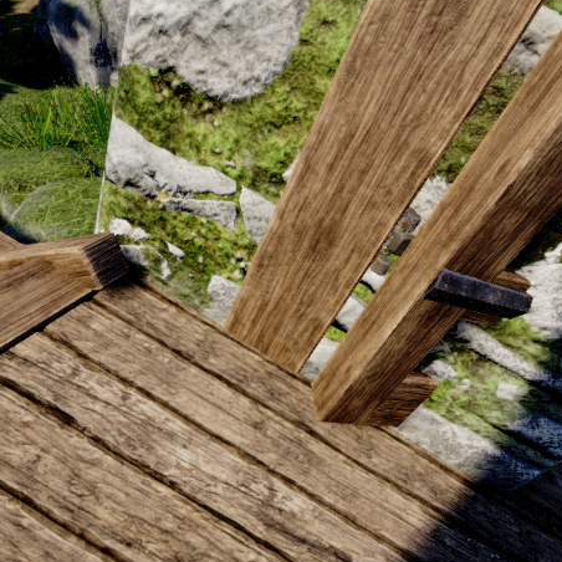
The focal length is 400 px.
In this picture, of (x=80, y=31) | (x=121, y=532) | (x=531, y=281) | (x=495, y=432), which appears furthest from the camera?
(x=80, y=31)

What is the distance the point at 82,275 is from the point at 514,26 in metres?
1.74

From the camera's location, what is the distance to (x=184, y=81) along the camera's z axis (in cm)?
144

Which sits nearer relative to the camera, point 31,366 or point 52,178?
point 31,366

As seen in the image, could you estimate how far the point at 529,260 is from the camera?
126 centimetres

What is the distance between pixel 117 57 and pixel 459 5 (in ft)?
22.7

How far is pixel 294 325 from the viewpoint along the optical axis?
175cm

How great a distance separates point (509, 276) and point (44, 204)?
401 cm

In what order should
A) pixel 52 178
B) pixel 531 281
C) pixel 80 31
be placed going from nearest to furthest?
pixel 531 281
pixel 52 178
pixel 80 31

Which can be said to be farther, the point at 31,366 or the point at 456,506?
the point at 456,506

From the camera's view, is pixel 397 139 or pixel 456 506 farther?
pixel 456 506

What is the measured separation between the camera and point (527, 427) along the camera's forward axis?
1.55 metres

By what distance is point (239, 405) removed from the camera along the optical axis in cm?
163

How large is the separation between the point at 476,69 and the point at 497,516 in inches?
70.5

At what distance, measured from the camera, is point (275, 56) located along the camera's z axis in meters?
1.29

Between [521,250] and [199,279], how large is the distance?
131 centimetres

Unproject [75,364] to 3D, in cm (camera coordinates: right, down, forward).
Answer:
(-73, 30, 152)

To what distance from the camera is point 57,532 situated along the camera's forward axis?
114cm

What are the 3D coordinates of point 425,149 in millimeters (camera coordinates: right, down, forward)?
(464, -417, 1222)

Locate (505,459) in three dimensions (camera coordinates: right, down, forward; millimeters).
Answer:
(995, 787, 1666)

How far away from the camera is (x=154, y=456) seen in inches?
53.9

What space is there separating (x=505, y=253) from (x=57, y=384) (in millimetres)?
1537

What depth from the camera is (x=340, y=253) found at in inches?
59.1
